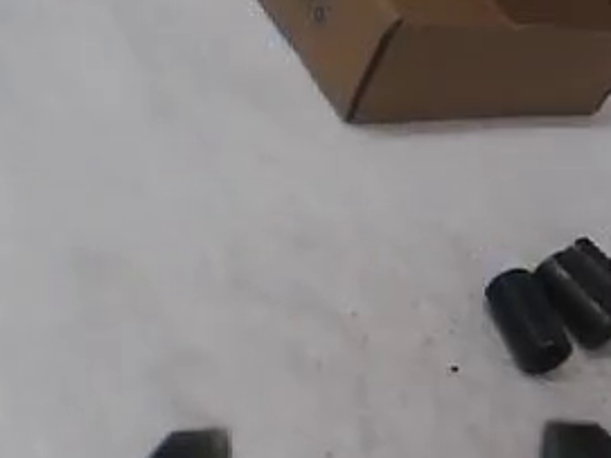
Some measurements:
please estimate depth for the spot at [377, 89]
Roughly is fine. About 42 cm.
i need the depth for the spot at [598, 64]
Roughly is fine. Its depth is about 47 cm.
how far the spot at [364, 113] from the spot at [147, 373]
Roughly is fine. Estimated: 16 cm.
Check: the spot at [127, 330] nearer than 20 cm to camera? Return a boolean. false
Tell me which of the spot at [118, 262] and the spot at [364, 113] sits nearer to the lens. The closer one is the spot at [118, 262].
